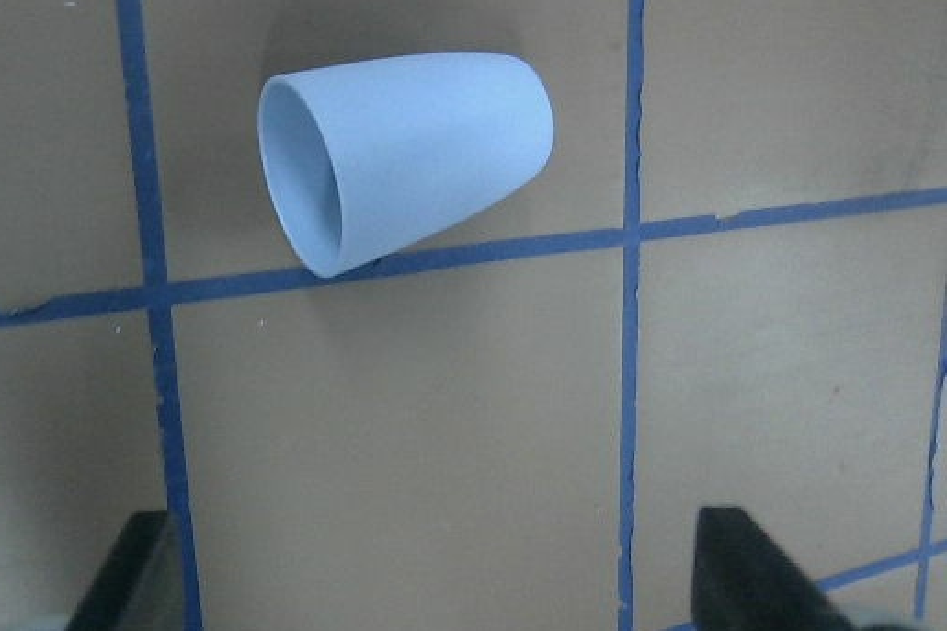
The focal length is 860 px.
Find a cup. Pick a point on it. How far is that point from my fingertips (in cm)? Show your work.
Where the fingertips would meet: pixel (435, 524), depth ≈ 15.9 cm
Cup: pixel (385, 151), depth ≈ 30.7 cm
Ahead = object depth - fingertip depth = 30.7 - 15.9 = 14.8 cm
Right of the fingertips ≈ -0.7 cm
Down from the fingertips ≈ -9.7 cm
Total distance = √(ahead² + right² + down²) = √(14.8² + (-0.7)² + (-9.7)²) = 17.7 cm
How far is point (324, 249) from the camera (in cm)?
34.7
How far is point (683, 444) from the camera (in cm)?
47.9
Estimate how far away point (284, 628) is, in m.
0.41
